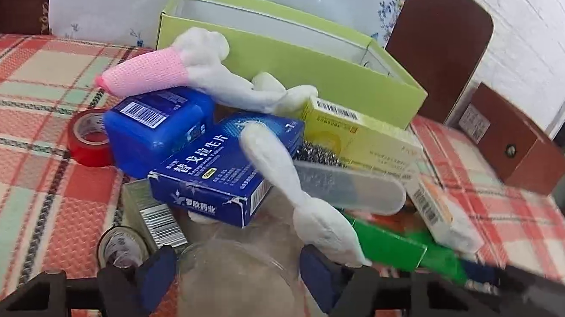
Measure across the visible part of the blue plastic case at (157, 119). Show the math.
True size ≈ 6.9 cm
Endpoints: (113, 154), (196, 91)
Size in the image = √((196 - 113)² + (154 - 91)²) = 104 px
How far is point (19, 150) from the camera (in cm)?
20.2
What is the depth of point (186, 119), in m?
0.188
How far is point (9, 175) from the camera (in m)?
0.184
